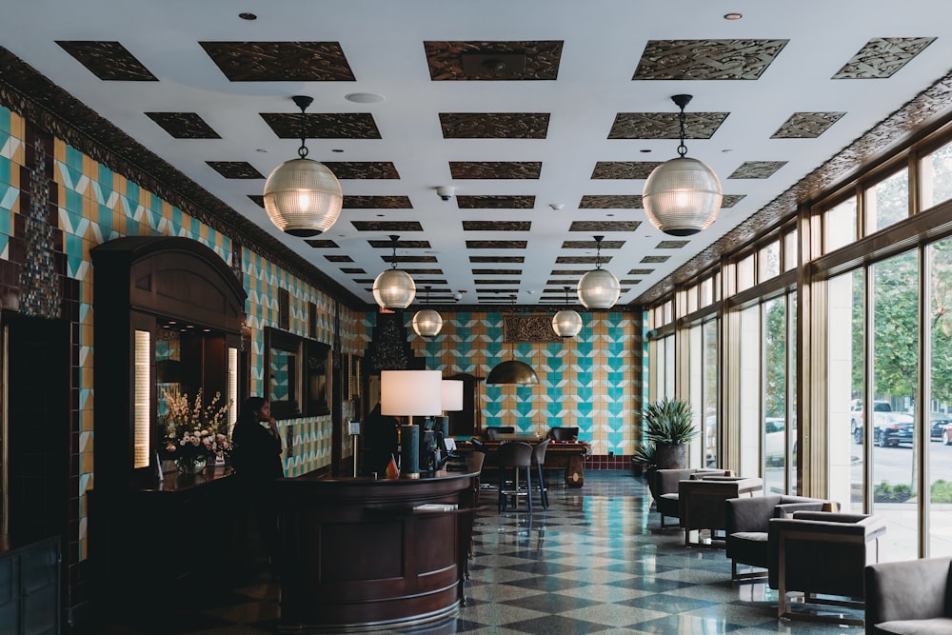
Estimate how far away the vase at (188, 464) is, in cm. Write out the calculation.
Opposite edges: (175, 466), (207, 464)
Actual span ~ 26.9 cm
Apparent span = sqrt((207 - 175)**2 + (466 - 464)**2) = 32 px
Focal length ~ 900 px
Distance = focal length * actual span / apparent span = 900 * 26.9 / 32 = 756.6 cm
